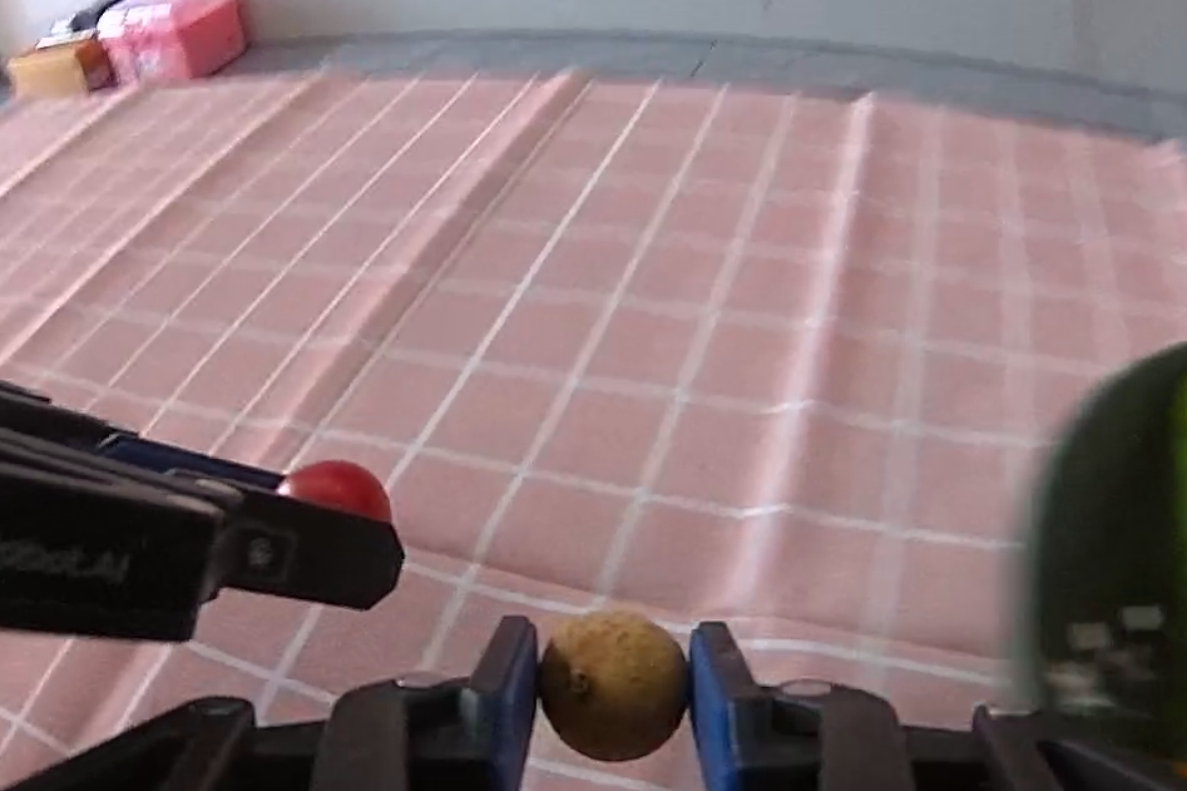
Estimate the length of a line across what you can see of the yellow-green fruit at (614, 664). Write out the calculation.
True size ≈ 2.3 cm
Edges: (614, 609), (614, 761)
Apparent size = 761 − 609 = 152 px
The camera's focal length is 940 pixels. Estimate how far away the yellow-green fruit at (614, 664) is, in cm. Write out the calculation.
Depth = focal length × true size ÷ apparent size = 940 × 2.3 ÷ 152 = 14.2 cm
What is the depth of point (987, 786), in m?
0.080
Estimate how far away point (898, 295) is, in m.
0.345
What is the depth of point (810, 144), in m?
0.436
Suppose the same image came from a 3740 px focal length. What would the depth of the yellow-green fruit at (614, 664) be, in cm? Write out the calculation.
Depth = focal length × true size ÷ apparent size = 3740 × 2.3 ÷ 152 = 56.6 cm
